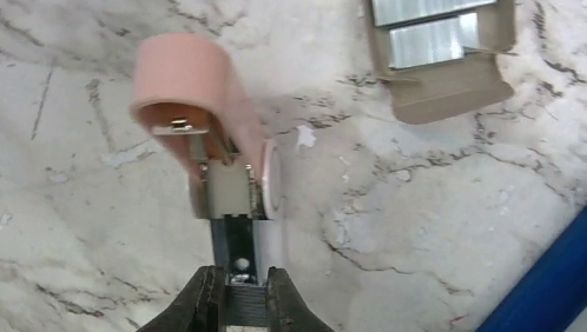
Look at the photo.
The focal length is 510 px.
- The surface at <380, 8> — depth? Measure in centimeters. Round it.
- The camera is 16 cm from the surface at <380, 8>.
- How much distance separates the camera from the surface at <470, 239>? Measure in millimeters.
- About 175 mm.
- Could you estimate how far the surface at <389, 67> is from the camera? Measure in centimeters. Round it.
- That's 16 cm.
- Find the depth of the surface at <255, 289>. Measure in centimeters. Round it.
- Looks like 17 cm.
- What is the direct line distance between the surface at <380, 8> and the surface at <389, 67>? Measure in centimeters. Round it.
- They're about 2 cm apart.
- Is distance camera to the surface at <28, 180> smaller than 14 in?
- Yes
